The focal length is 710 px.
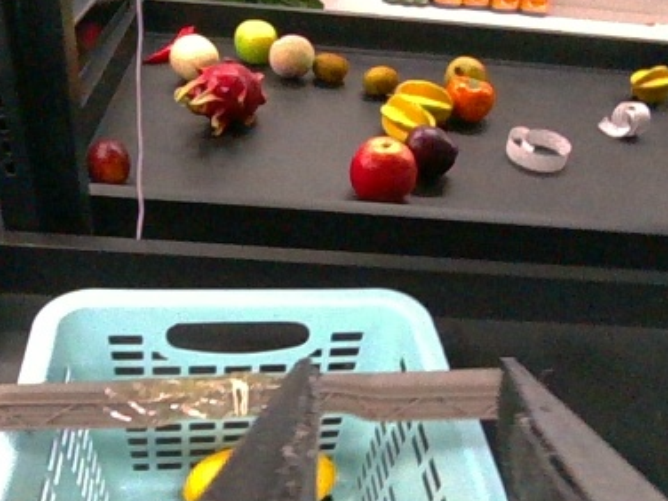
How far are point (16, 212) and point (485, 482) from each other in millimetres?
595

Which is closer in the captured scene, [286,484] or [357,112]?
[286,484]

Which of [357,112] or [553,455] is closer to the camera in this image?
[553,455]

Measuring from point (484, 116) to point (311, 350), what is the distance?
2.717ft

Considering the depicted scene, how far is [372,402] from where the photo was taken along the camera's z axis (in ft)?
1.045

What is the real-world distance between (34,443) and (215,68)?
32.13 inches

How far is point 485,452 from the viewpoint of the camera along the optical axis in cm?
43.5

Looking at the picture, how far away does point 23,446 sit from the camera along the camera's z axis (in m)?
0.404

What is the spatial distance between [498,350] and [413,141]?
391 millimetres

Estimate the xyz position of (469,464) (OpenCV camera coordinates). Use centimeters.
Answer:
(8.2, 12.9, 42.9)

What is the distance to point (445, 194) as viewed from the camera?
108.5 cm

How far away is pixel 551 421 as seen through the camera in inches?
3.31

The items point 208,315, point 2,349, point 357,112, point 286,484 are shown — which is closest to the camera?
point 286,484

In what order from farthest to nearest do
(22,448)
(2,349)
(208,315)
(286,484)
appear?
(2,349)
(208,315)
(22,448)
(286,484)

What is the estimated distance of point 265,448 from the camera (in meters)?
0.081

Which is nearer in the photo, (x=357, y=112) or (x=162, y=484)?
(x=162, y=484)

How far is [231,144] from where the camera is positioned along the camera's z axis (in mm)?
1137

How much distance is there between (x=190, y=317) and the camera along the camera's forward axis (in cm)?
53.7

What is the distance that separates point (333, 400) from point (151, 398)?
3.08 inches

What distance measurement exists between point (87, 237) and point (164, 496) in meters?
0.312

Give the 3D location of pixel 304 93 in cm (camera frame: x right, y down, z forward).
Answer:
(-5.4, -29.2, 131.8)

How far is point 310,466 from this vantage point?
0.084 m

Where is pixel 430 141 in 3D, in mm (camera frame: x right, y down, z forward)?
(147, -166, 1076)
